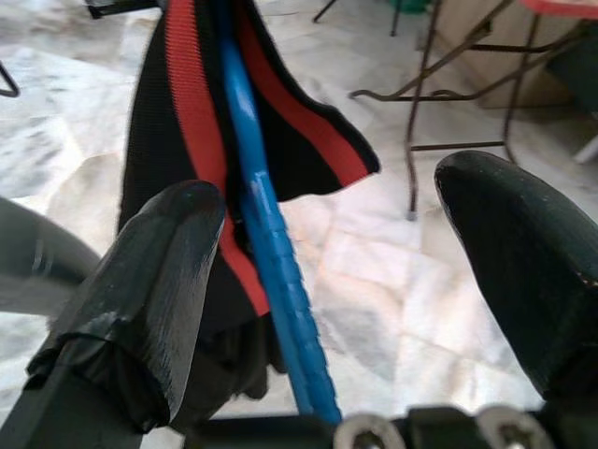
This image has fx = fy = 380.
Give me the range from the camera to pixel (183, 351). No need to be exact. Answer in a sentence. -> The estimated depth of pixel (183, 351) from the camera is 3in.
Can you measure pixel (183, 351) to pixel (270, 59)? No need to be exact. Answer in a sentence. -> Measured point to point, pixel (183, 351) and pixel (270, 59) are 5in apart.
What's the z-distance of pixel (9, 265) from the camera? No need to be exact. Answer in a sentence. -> The camera is separated from pixel (9, 265) by 13in.
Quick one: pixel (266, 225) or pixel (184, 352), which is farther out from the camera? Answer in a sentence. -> As for pixel (184, 352) and pixel (266, 225), the farther away is pixel (266, 225).
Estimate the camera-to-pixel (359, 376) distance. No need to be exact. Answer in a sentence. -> Seen from the camera, pixel (359, 376) lies at a depth of 36in.
